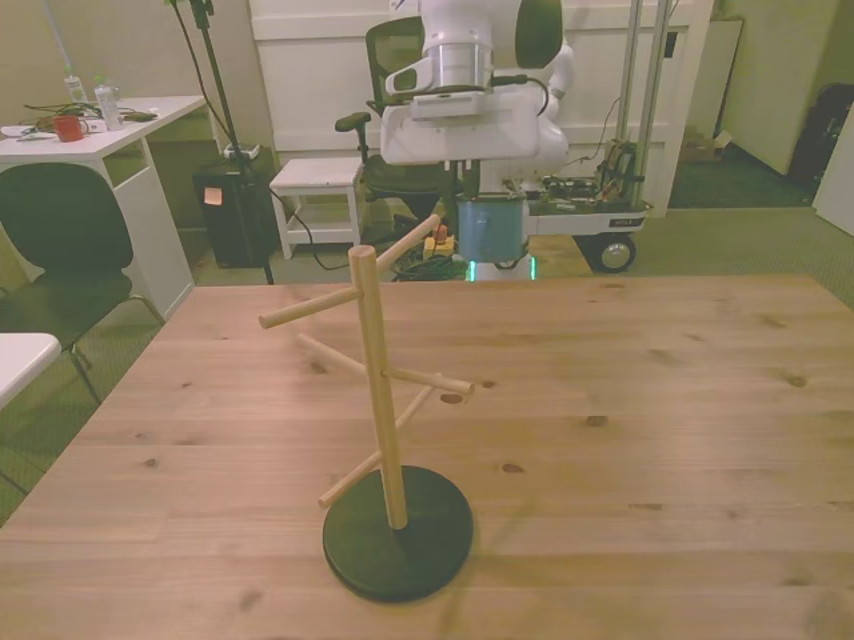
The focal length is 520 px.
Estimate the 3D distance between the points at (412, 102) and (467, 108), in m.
0.067
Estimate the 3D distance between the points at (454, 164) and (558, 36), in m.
0.212
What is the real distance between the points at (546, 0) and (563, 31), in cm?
4.4
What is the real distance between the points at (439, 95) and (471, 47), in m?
0.062
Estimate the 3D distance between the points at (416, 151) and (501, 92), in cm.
12.1
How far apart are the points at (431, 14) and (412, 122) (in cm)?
11.9
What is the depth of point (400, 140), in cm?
65.6
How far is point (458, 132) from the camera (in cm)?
63.5
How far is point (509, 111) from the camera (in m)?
0.618
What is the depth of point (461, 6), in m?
0.591
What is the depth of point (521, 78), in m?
0.617
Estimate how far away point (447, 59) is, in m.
0.600
